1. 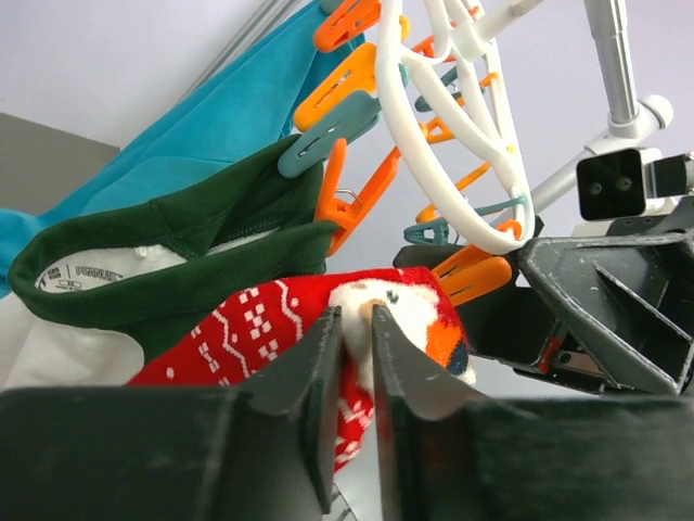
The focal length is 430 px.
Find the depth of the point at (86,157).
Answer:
Approximately 28.7 inches.
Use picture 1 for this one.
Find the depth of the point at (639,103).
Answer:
Approximately 12.5 inches.
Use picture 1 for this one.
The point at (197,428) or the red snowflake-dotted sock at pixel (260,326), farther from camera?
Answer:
The red snowflake-dotted sock at pixel (260,326).
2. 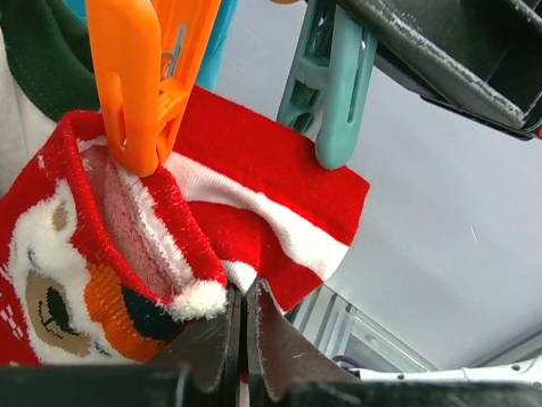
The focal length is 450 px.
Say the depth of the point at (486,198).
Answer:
Approximately 23.4 inches.
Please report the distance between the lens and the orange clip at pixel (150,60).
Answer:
Approximately 3.4 inches.
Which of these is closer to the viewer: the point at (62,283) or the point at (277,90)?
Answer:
The point at (62,283).
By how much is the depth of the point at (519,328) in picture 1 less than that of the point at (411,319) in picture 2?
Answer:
19.0 inches.
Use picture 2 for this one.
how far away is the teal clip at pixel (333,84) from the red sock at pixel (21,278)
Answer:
Approximately 3.9 inches.
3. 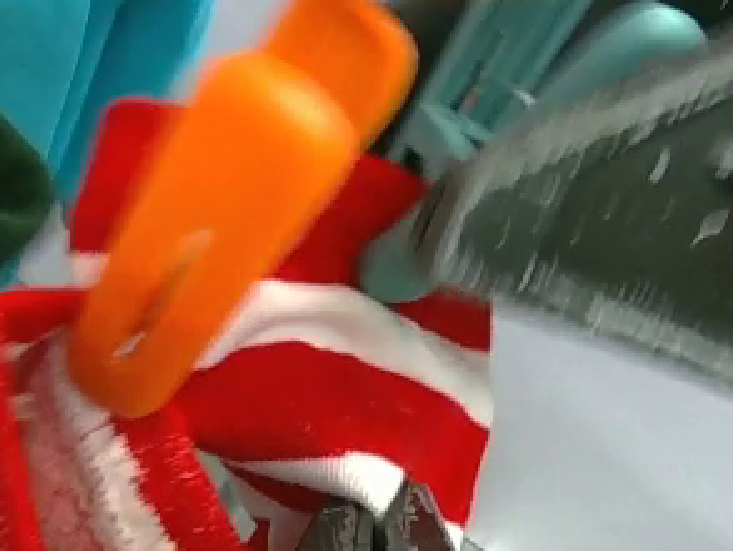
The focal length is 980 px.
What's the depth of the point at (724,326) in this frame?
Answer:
Approximately 4.9 inches.
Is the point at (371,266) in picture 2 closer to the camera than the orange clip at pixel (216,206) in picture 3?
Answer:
No.
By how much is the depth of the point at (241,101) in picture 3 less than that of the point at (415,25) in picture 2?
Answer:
0.9 inches.
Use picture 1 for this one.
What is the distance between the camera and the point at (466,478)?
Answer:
Approximately 1.3 inches.
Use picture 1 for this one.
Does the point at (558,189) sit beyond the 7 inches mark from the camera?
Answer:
Yes.
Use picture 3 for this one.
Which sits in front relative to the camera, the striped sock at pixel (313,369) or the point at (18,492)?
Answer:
The point at (18,492).
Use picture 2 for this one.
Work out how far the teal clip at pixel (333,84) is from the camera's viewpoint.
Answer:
Approximately 4.7 inches.
